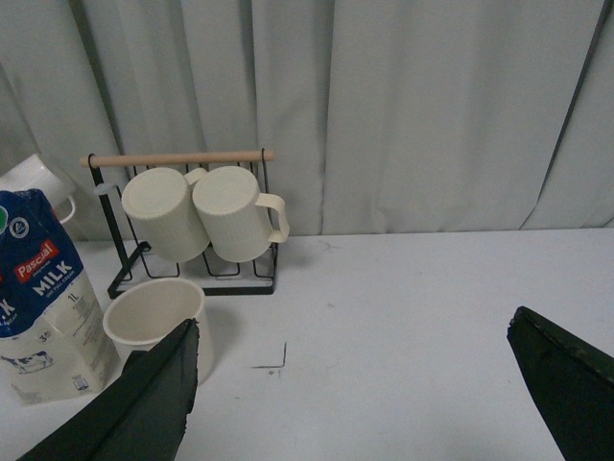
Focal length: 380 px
Straight-line range from the fingertips to the cup located at (231, 206): 12.9 in.
Taken left-right from the claw, the small white mug located at (156, 199) is located 6.9 in left.
Ignoring sideways offset, the small white mug located at (156, 199) is ahead of the fingertips along the approach axis by 12.0 in.
